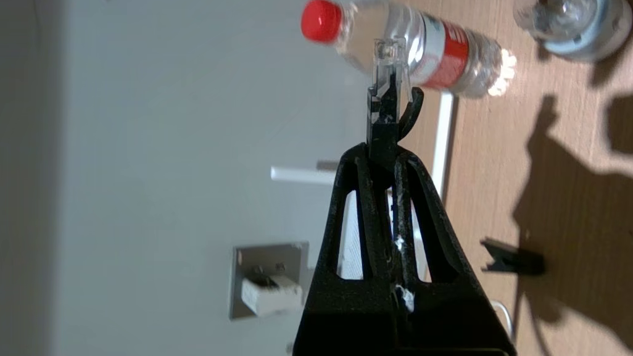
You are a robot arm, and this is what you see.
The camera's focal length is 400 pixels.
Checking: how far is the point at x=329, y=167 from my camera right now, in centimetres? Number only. 55.2
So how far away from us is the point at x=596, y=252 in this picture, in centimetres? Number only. 34.5
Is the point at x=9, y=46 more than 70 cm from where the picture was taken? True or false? false
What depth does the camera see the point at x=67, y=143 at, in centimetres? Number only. 40.6
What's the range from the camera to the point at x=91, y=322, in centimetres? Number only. 43.4
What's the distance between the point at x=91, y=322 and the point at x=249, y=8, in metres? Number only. 0.386
